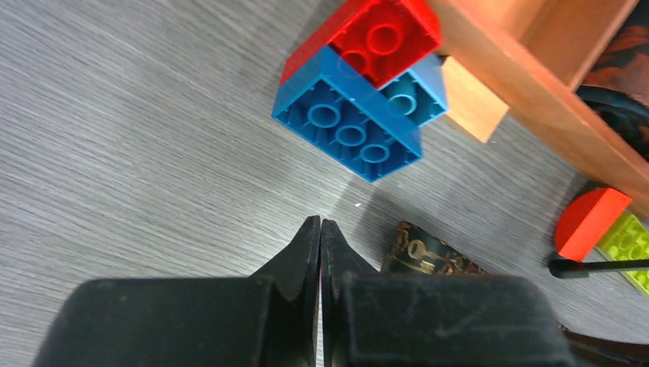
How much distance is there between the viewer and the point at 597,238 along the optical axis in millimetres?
227

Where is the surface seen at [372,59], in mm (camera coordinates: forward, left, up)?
(137, -20, 52)

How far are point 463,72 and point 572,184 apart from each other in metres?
0.129

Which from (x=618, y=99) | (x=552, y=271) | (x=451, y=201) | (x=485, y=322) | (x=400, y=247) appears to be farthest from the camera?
(x=552, y=271)

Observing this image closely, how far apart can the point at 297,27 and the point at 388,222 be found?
121mm

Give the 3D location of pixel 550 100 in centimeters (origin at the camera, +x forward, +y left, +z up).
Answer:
(15.5, -10.7, 4.0)

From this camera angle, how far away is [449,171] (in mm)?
204

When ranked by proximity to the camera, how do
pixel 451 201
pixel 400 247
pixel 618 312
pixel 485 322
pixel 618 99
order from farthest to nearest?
pixel 618 312
pixel 451 201
pixel 400 247
pixel 618 99
pixel 485 322

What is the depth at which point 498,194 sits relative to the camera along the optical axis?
0.714 feet

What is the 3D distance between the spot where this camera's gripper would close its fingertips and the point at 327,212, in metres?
0.043

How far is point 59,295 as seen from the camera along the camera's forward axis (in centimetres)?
17.0

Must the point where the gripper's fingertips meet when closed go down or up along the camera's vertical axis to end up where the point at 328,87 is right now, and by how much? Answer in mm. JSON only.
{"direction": "up", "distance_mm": 58}

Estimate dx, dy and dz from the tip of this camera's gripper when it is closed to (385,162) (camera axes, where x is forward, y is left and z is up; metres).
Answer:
(0.015, -0.033, 0.029)

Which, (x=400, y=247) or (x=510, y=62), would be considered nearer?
(x=510, y=62)

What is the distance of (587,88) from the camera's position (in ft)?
0.492

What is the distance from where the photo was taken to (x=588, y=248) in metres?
0.230

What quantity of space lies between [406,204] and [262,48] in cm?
12.0

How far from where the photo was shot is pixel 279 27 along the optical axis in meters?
0.160

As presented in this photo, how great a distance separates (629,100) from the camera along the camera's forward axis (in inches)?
5.46

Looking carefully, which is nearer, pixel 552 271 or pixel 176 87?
pixel 176 87

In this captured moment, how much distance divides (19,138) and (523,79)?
0.759 feet

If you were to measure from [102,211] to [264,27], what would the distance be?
0.121 metres

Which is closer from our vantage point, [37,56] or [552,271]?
[37,56]

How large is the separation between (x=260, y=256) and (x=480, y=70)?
15.5 centimetres

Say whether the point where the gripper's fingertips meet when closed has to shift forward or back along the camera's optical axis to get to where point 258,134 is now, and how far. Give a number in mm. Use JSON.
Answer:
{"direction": "forward", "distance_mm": 22}

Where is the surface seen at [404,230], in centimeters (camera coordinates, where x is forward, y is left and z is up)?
(19.2, -4.6, -2.7)

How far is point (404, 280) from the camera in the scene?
0.034m
